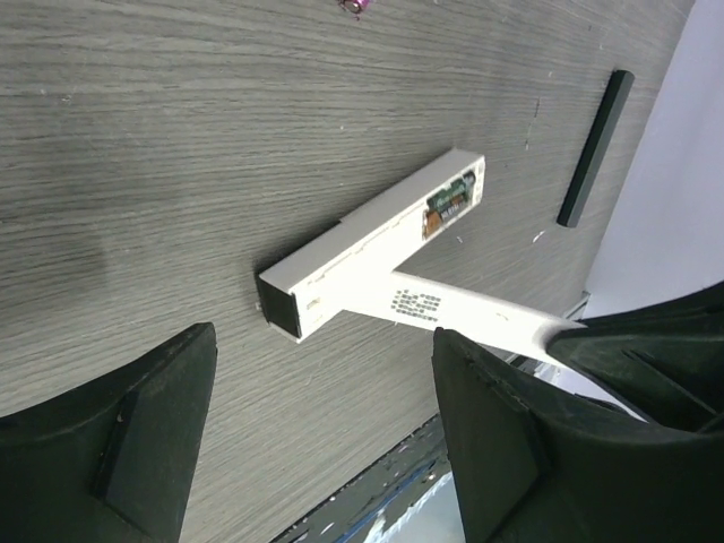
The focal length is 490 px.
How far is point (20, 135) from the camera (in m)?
0.12
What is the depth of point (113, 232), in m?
0.15
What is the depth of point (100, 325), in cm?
16.2
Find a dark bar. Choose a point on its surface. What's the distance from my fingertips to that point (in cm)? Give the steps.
Where the fingertips would meet: at (319, 333), depth ~ 14.9 cm
Dark bar: at (621, 79), depth ~ 44.5 cm
Forward = object depth - fingertip depth = 44.5 - 14.9 = 29.6 cm
Right of the fingertips ~ 27.1 cm
Down from the fingertips ~ -19.6 cm
Straight-line distance = sqrt(forward**2 + right**2 + down**2) = sqrt(29.6**2 + 27.1**2 + (-19.6)**2) = 44.7 cm
